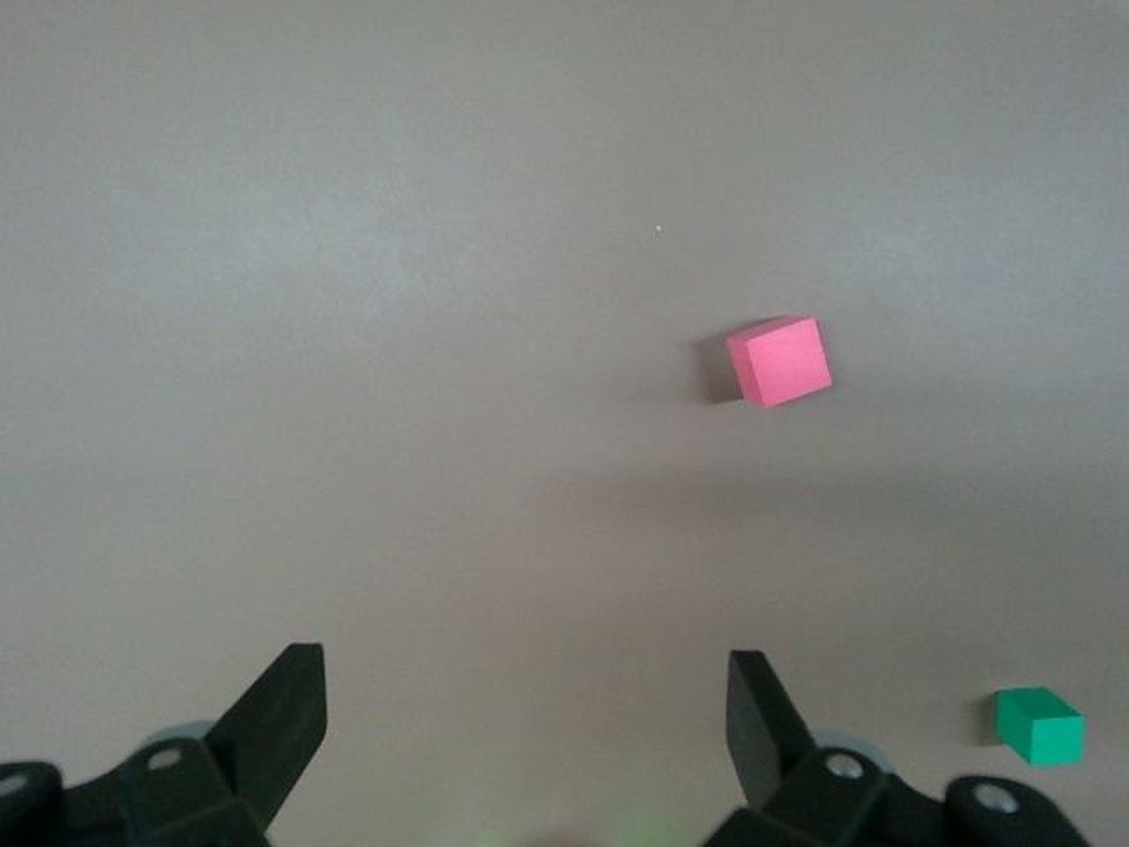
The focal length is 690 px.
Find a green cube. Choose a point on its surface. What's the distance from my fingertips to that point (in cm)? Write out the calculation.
Where the fingertips would meet: pixel (527, 689), depth ≈ 16.4 cm
Green cube: pixel (1041, 727), depth ≈ 64.2 cm
Forward = object depth − fingertip depth = 64.2 − 16.4 = 47.8 cm
Right of the fingertips ≈ 45.7 cm
Down from the fingertips ≈ 21.9 cm
Straight-line distance = √(forward² + right² + down²) = √(47.8² + 45.7² + 21.9²) = 69.7 cm
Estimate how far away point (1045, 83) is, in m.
0.584
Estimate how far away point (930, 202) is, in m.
0.600
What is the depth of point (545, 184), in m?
0.588
